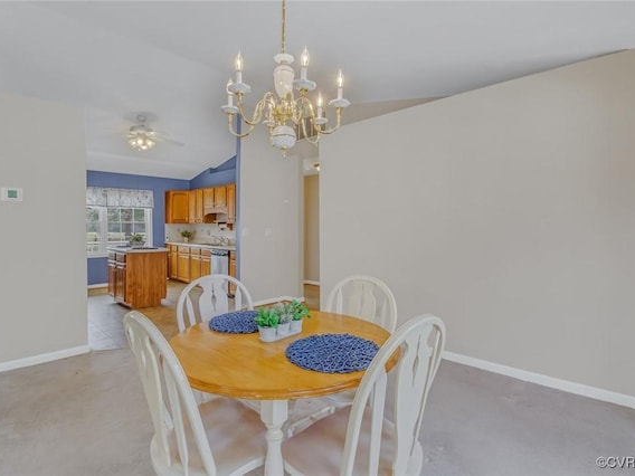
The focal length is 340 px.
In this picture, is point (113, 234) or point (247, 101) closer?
point (247, 101)

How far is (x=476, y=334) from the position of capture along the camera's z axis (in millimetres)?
3110

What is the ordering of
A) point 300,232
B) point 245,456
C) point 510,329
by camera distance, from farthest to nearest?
point 300,232
point 510,329
point 245,456

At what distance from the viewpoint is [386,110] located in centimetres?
432

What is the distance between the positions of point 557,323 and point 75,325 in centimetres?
428

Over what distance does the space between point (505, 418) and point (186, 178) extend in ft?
24.8

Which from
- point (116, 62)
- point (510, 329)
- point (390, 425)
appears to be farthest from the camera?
point (116, 62)

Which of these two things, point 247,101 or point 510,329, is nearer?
point 510,329

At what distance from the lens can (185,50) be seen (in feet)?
10.5

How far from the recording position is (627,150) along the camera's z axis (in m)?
2.45

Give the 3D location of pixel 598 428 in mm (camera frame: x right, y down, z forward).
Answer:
(1768, 1201, 2170)

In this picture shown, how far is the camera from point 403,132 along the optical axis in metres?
3.52

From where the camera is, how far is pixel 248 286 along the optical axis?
4996 mm

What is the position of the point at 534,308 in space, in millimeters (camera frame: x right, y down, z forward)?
(1784, 584, 2817)

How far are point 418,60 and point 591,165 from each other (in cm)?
159

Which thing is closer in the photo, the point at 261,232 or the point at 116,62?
the point at 116,62

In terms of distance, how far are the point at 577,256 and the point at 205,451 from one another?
287cm

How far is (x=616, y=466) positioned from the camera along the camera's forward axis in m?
1.85

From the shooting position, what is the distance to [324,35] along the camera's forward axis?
265cm

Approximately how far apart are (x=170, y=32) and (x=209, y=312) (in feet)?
7.86

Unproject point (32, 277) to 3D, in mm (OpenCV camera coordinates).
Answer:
(-2578, 359, 2972)

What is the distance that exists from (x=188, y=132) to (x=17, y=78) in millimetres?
2289

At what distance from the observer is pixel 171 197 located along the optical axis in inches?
299
